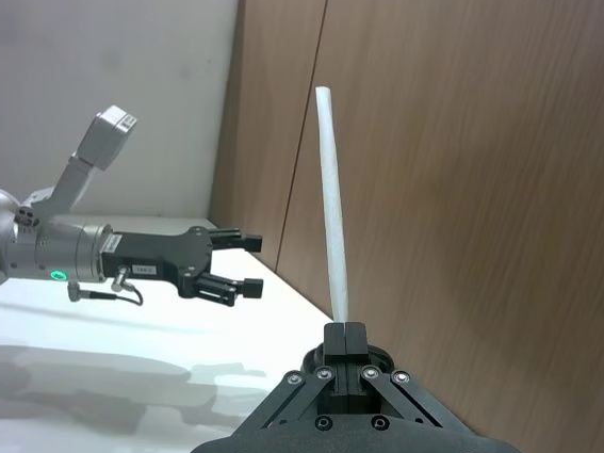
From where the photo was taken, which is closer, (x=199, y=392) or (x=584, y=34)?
(x=584, y=34)

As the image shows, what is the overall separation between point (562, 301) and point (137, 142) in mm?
896

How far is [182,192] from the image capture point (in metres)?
1.071

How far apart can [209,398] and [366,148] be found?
1.300ft

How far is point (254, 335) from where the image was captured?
595 millimetres

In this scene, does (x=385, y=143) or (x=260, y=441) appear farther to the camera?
(x=385, y=143)

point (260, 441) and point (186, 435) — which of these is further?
point (186, 435)

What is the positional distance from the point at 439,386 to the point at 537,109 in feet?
1.108

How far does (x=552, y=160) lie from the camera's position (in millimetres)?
401

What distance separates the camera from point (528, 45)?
0.420 metres

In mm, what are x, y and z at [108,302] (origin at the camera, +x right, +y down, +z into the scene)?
(-283, 111, 617)

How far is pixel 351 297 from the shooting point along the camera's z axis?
0.647 meters

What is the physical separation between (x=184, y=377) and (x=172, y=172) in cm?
65.9

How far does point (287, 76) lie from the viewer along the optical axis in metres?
0.801

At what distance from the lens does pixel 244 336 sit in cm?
58.8

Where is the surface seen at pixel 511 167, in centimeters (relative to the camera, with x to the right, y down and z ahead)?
(22.2, -6.2, 43.4)

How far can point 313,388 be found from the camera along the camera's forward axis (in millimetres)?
126
